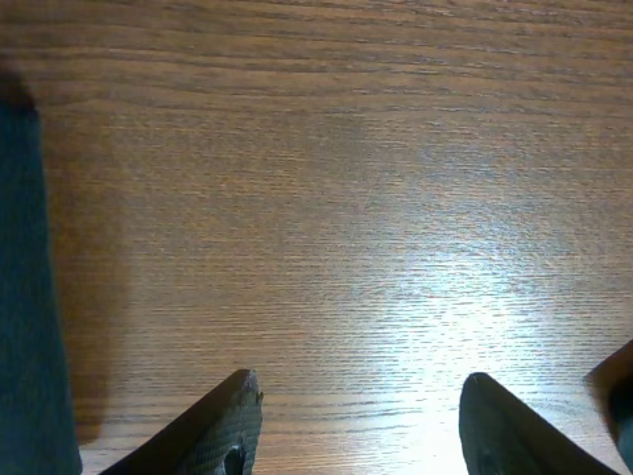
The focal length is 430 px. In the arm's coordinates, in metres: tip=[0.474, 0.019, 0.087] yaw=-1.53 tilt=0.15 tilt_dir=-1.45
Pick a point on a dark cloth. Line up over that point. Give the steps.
Dark cloth: at (7, 404)
Where the gripper would land: (326, 229)
Error right in the image ≈ -0.128 m
Error up in the image ≈ -0.056 m
Image right, in the arm's axes = (cos(yaw), sin(yaw)) = (cos(-1.53), sin(-1.53)) = (0.041, -0.999)
Image up, in the arm's axes = (-sin(yaw), cos(yaw)) = (0.999, 0.041)
Move = error right * image right + error up * image up = -0.128 * (0.041, -0.999) + (-0.056) * (0.999, 0.041) = (-0.061, 0.126) m
New position = tip + move = (0.474, 0.019) + (-0.061, 0.126) = (0.413, 0.145) m
Length of the move = sqrt((-0.061)^2 + 0.126^2) = 0.140 m
Lined up to begin with (within 0.02 m)? 0.140 >= 0.02, so no
